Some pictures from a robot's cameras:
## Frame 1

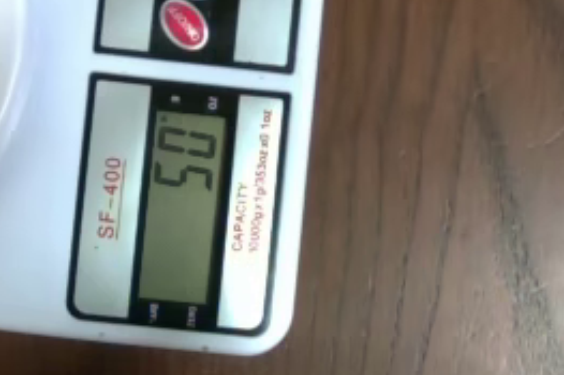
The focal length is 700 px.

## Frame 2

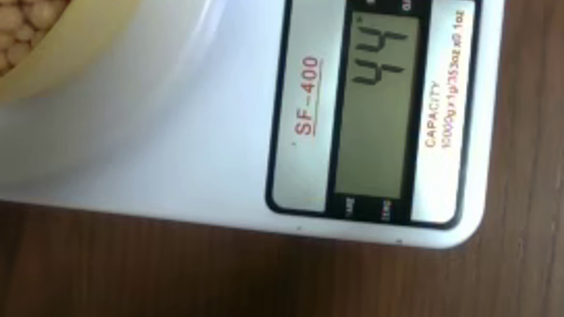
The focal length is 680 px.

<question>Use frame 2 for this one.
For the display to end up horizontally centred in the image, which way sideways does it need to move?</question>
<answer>left</answer>
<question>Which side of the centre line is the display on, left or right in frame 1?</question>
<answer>left</answer>
